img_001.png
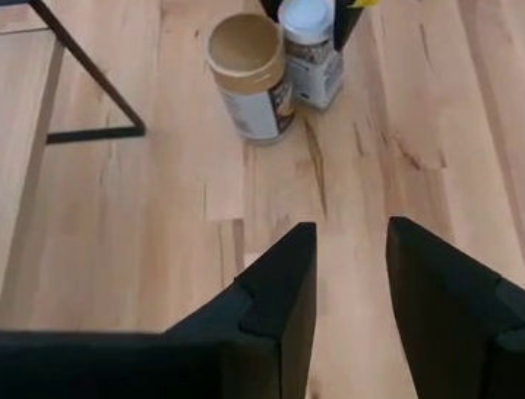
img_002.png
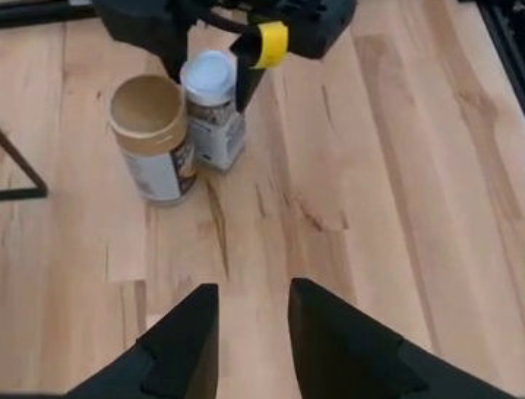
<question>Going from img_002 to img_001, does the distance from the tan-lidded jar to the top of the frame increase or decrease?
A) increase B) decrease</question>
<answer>B</answer>
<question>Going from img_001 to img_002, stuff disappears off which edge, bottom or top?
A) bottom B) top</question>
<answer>A</answer>
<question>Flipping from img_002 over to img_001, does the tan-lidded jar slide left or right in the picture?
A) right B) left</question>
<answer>A</answer>
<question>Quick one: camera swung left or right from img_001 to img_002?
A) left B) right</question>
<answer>B</answer>
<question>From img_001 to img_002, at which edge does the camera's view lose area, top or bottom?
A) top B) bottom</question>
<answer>B</answer>
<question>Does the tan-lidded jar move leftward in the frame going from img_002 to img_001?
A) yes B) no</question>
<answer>B</answer>
